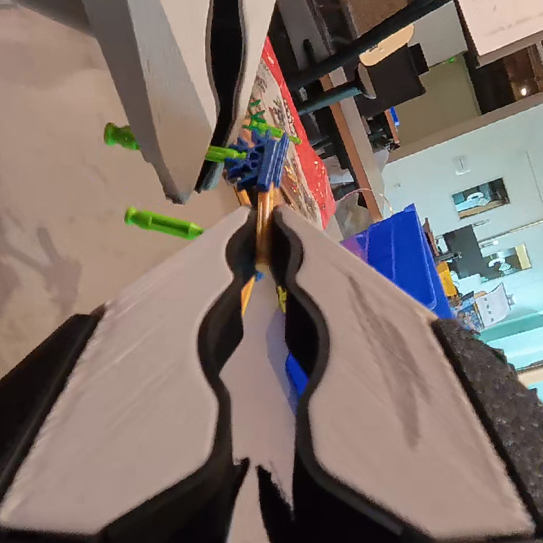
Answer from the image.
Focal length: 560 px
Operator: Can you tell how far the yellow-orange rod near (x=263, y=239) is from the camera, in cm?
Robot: 13.1 cm.
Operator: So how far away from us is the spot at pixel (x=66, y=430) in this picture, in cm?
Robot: 7.5 cm.
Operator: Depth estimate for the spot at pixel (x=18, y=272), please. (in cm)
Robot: 16.8 cm.
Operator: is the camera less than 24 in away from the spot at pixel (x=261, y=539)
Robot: Yes.
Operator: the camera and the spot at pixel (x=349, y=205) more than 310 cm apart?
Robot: Yes.
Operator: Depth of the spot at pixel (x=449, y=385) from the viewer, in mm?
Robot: 83 mm.
